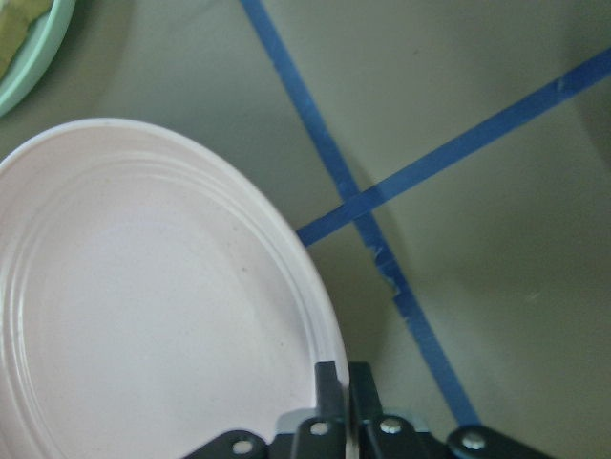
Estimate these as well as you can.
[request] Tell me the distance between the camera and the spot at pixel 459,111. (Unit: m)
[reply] 0.197
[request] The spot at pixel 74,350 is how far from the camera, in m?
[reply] 0.228
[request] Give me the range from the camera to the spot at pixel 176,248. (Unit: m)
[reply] 0.201
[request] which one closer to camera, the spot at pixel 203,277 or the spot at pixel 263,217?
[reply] spot at pixel 263,217
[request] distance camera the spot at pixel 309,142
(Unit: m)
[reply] 0.217
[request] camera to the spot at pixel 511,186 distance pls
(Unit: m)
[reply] 0.192
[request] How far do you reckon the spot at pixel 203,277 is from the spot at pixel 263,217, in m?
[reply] 0.050
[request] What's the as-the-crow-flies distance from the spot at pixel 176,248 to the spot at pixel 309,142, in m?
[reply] 0.081
